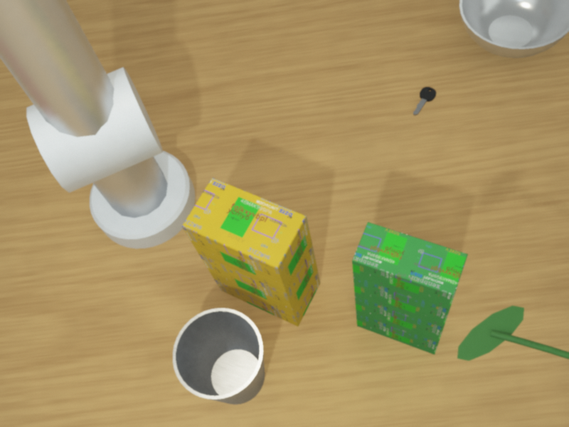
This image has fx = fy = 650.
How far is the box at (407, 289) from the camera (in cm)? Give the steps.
True size ≈ 8.6 cm
Endpoints: (353, 271), (451, 304)
Size in the image = √((451 − 353)² + (304 − 271)²) = 103 px
Depth = focal length × true size / size in the image = 650 × 8.6 / 103 = 54.3 cm
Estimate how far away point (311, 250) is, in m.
0.638
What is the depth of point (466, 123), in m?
0.797
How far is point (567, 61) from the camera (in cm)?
82.0
